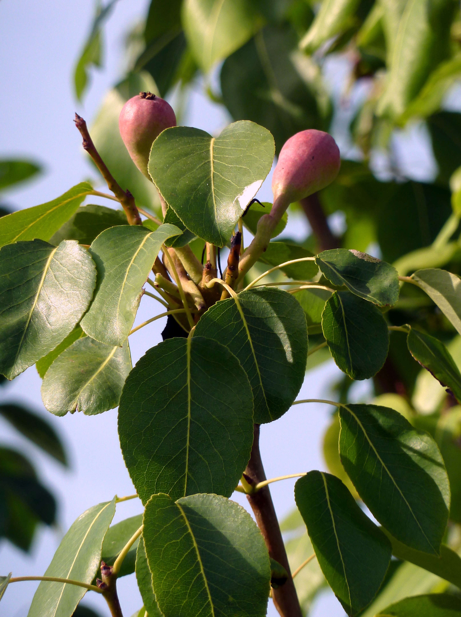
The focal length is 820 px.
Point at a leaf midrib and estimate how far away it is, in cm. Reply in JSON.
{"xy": [388, 472], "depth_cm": 31.1}
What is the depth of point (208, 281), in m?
0.322
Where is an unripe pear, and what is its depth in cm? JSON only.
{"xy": [144, 126], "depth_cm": 32.5}
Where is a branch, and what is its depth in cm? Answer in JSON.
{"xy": [108, 176], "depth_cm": 33.1}
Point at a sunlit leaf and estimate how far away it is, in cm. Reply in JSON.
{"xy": [212, 174], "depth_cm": 29.3}
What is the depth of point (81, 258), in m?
0.299
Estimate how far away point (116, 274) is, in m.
0.292
